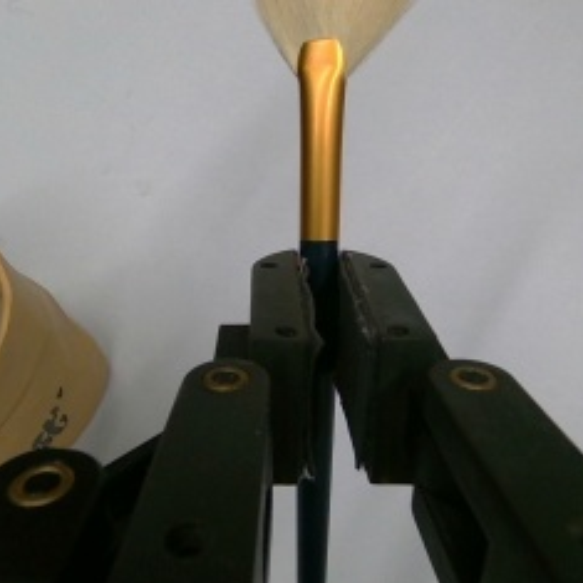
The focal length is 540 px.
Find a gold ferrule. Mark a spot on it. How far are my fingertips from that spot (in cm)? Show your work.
Where the fingertips would meet: at (331, 307), depth ≈ 11.2 cm
Gold ferrule: at (321, 60), depth ≈ 9.3 cm
Ahead = object depth − fingertip depth = 9.3 − 11.2 = -1.9 cm
Right of the fingertips ≈ -0.3 cm
Down from the fingertips ≈ -4.3 cm
Distance = √(ahead² + right² + down²) = √((-1.9)² + (-0.3)² + (-4.3)²) = 4.7 cm
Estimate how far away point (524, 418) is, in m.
0.067
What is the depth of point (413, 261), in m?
0.211
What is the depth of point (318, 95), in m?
0.094
